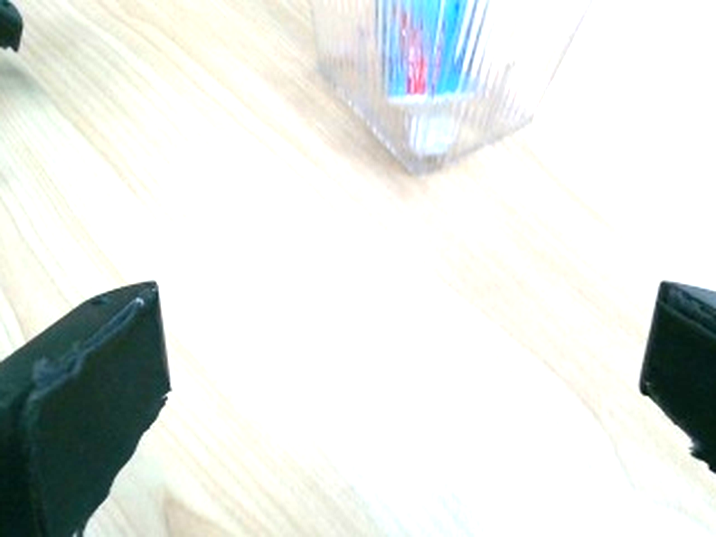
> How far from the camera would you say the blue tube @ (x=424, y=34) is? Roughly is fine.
19 cm
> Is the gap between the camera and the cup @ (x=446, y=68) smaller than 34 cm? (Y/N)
Y
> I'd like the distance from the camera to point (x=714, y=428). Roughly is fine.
7 cm
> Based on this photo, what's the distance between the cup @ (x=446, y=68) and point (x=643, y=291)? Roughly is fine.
13 cm
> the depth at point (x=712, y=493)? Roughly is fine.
17 cm
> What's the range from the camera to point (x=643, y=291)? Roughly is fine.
21 cm
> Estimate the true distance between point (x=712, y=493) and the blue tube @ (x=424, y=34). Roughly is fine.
19 cm
